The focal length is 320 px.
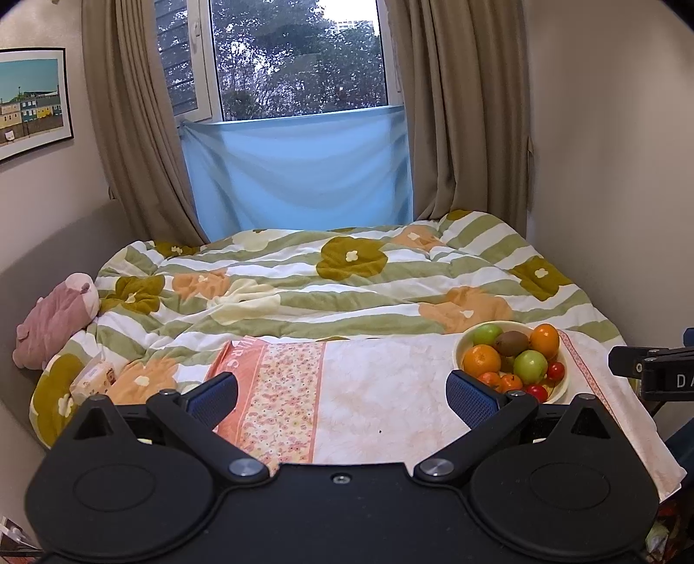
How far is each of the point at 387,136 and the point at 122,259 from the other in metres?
1.383

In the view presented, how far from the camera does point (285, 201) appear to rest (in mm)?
1620

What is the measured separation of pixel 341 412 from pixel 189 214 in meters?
1.447

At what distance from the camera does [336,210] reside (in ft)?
5.423

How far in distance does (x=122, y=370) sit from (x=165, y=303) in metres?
0.318

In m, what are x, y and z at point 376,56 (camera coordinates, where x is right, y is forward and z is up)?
(0.172, 1.273, 1.224)

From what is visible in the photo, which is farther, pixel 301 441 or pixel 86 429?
pixel 301 441

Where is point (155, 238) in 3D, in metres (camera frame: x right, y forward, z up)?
(-1.004, 1.512, 0.337)

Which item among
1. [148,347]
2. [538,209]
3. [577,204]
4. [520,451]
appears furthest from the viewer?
[538,209]

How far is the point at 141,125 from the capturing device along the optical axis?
115.1 centimetres

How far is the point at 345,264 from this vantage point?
115.1cm

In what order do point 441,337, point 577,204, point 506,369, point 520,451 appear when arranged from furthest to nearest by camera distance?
point 577,204
point 441,337
point 506,369
point 520,451

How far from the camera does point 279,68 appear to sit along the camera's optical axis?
4.241 feet

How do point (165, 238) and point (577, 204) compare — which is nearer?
point (577, 204)

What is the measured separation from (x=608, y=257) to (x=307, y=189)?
1428 millimetres

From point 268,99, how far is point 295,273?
96.6cm

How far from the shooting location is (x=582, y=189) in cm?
98.7

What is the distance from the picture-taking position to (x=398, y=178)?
1.594m

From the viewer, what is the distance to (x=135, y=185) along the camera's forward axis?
1.345m

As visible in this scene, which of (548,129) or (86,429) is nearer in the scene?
(86,429)

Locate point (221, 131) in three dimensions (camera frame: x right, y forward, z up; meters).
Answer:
(-0.617, 1.414, 0.870)

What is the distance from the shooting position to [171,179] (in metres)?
1.373

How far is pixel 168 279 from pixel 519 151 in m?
1.667
